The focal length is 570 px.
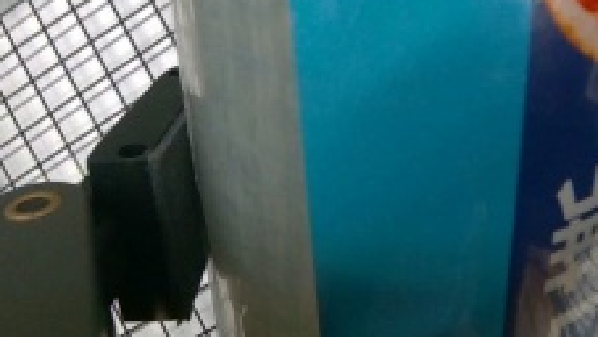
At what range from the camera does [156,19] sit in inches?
7.94

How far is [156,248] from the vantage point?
0.265 feet

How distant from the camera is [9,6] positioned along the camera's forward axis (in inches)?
8.42

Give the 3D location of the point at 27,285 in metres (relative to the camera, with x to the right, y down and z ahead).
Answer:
(-0.028, 0.012, 0.063)

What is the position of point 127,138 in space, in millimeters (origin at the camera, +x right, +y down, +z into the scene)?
(-23, -4, 81)

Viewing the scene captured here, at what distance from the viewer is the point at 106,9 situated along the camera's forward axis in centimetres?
20.5

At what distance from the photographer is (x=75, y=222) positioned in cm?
7.2

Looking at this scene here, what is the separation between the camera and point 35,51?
0.213 metres

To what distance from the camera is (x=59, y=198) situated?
0.249ft

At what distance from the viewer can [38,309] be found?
6.0 centimetres

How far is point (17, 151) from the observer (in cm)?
21.8

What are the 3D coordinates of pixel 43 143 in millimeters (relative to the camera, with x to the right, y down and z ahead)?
(-91, -10, 215)
